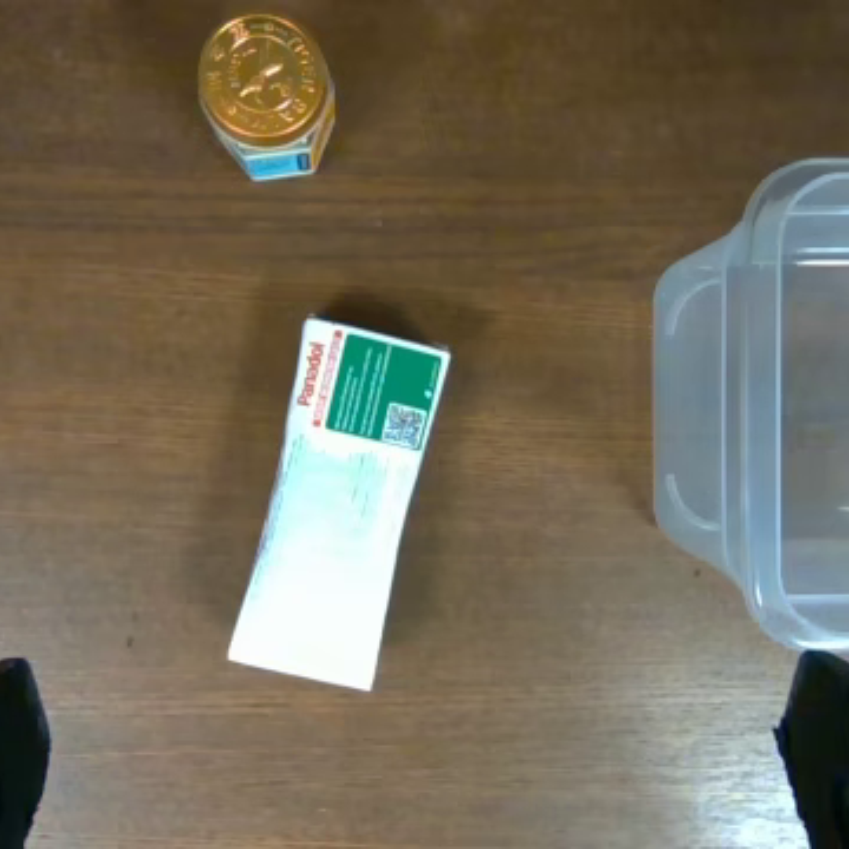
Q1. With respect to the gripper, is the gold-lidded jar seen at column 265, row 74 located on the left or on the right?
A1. My answer: left.

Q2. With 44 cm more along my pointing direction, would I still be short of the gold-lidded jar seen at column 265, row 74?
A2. nope

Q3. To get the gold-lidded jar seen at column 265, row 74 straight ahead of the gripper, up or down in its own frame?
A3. Go up.

